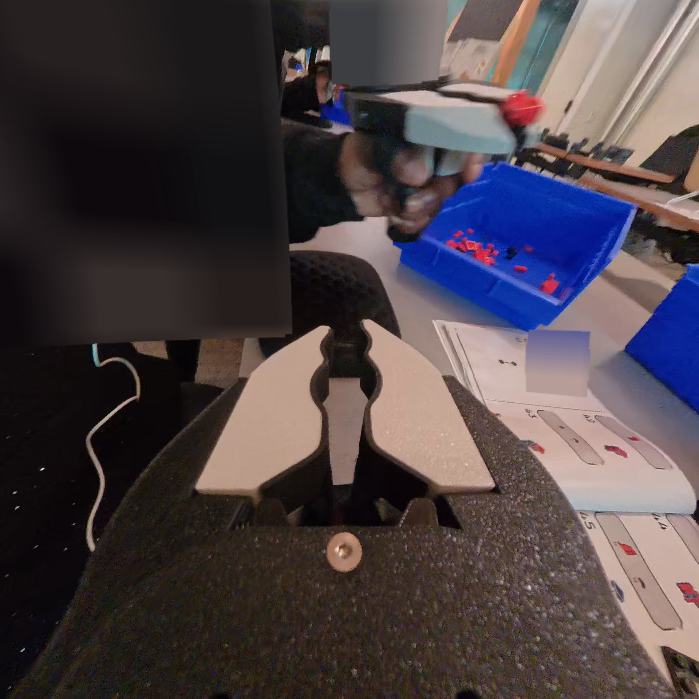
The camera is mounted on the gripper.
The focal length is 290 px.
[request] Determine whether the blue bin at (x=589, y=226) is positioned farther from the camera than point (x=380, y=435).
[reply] yep
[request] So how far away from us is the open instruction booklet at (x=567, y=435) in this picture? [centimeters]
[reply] 21.9 centimeters
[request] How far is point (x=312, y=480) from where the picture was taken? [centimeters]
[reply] 7.2 centimeters
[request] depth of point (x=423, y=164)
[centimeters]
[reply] 17.5 centimeters
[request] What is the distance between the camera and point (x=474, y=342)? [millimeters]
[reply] 297 millimeters
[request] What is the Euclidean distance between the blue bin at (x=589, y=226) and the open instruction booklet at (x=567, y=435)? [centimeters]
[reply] 40.6 centimeters
